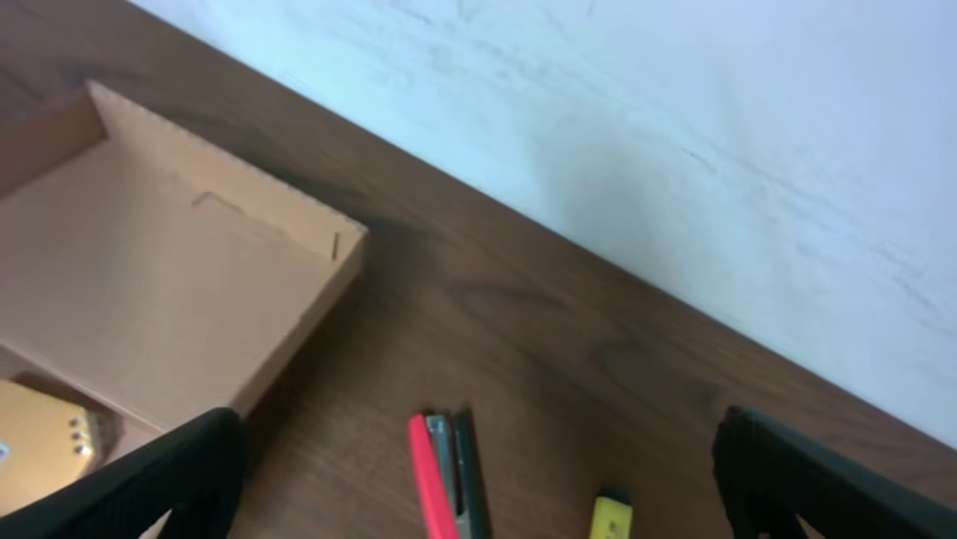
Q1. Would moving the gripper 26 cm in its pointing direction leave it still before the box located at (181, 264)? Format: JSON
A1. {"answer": false}

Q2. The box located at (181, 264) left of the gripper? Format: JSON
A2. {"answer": true}

